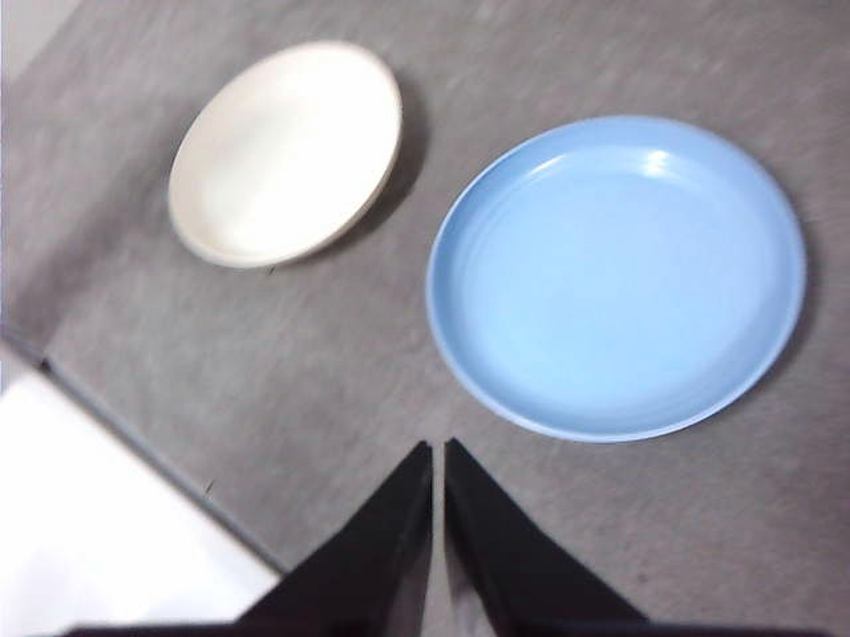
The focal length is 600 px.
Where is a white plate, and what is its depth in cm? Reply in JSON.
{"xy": [286, 151], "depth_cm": 48.3}
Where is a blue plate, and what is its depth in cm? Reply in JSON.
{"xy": [618, 278], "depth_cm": 35.1}
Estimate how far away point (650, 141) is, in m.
0.363
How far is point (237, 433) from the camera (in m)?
0.399
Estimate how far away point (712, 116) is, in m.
0.376
